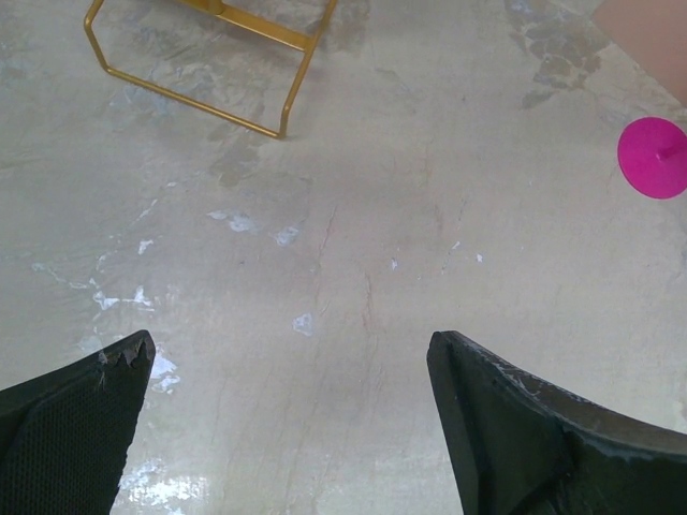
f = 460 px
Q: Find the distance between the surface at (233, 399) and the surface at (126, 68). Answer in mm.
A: 271 millimetres
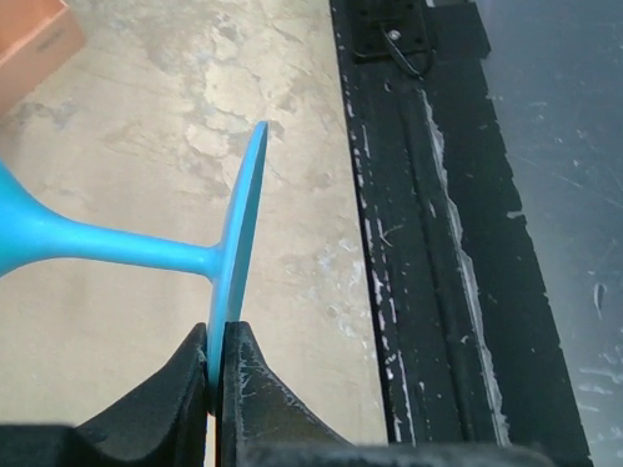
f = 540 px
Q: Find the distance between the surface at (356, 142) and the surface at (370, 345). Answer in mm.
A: 162 millimetres
